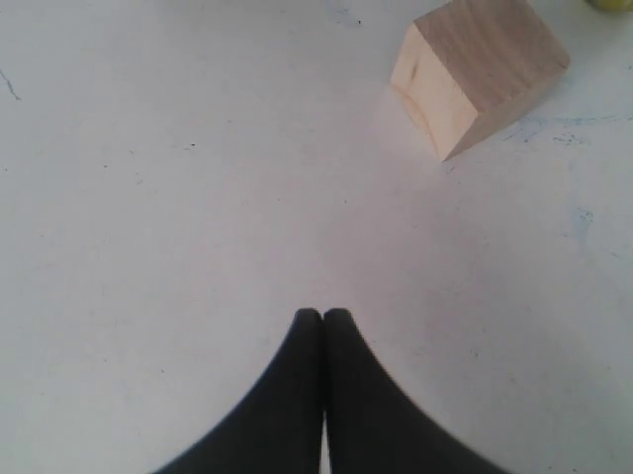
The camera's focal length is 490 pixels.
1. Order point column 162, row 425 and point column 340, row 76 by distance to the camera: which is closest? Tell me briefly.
Looks like point column 162, row 425.
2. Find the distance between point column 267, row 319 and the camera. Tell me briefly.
26.2cm, roughly.
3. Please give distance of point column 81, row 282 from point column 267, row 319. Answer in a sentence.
I get 10.2cm.
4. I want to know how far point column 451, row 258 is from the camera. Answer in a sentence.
Point column 451, row 258 sits about 27.4cm away.
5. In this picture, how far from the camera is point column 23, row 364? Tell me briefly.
25.2cm or so.
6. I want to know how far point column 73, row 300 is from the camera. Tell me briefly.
Estimated at 26.2cm.
